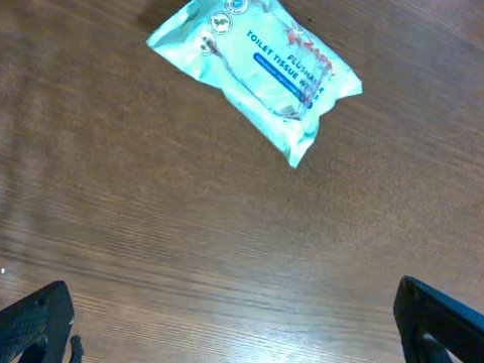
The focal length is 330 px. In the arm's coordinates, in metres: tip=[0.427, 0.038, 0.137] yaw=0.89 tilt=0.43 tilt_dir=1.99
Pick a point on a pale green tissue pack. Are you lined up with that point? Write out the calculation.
Pale green tissue pack: at (255, 70)
Going straight down, the gripper lands at: (193, 212)
Gap right in the picture ≈ 0.034 m
Gap up in the picture ≈ 0.095 m
Picture right, in the arm's axes = (cos(yaw), sin(yaw)) = (cos(0.89), sin(0.89)) = (0.629, 0.777)
Picture up, in the arm's axes = (-sin(yaw), cos(yaw)) = (-0.777, 0.629)
Move = gap right × picture right + gap up × picture up = 0.034 × (0.629, 0.777) + 0.095 × (-0.777, 0.629) = (-0.052, 0.086) m
Goal = tip + move = (0.427, 0.038) + (-0.052, 0.086) = (0.375, 0.124) m
Distance to move = √((-0.052)² + 0.086²) = 0.100 m
Lined up (within 0.02 m)? 0.100 ≥ 0.02, so no
